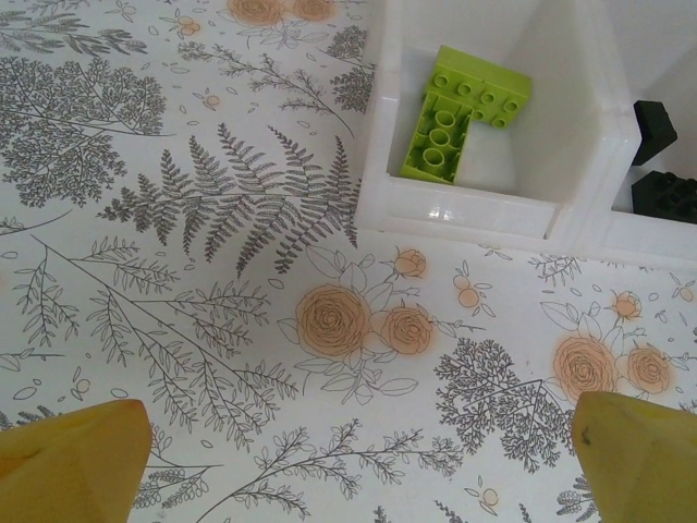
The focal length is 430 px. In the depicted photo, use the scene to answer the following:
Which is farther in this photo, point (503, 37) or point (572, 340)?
point (503, 37)

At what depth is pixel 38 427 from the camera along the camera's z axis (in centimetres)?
7.8

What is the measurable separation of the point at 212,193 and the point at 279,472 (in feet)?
0.501

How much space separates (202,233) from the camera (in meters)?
0.234

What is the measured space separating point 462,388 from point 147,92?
0.258 m

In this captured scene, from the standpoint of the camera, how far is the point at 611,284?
0.266 meters

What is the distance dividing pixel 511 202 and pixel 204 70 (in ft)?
0.695

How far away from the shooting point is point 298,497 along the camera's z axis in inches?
7.58

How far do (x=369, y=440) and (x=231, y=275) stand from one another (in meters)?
0.111

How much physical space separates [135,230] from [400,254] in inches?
5.81

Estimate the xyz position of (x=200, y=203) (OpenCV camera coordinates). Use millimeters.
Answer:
(-86, -34, 241)

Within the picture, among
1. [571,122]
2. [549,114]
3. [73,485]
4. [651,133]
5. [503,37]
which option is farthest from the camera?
[503,37]

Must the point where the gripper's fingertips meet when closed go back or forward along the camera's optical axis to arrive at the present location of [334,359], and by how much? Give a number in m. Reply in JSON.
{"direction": "forward", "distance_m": 0.126}

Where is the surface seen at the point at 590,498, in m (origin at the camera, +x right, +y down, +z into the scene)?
(0.122, 0.120, 0.214)

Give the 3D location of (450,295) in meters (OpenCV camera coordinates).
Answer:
(0.056, 0.019, 0.245)

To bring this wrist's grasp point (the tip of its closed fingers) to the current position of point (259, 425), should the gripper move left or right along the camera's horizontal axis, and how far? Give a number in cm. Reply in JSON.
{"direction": "left", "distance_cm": 4.6}

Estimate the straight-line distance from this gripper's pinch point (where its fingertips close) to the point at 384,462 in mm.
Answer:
128

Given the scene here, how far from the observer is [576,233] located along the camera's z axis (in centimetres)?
22.8

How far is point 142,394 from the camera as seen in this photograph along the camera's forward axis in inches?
7.80

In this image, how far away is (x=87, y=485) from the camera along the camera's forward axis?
0.246 ft

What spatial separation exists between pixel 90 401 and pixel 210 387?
5.3 centimetres

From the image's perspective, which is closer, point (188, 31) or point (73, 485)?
point (73, 485)

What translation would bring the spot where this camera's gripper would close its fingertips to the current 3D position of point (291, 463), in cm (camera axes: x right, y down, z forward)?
(-3.0, 6.0, 10.4)

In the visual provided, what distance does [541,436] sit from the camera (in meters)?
0.222

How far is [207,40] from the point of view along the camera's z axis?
0.944 ft

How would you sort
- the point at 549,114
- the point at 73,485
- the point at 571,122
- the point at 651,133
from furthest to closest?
1. the point at 651,133
2. the point at 549,114
3. the point at 571,122
4. the point at 73,485
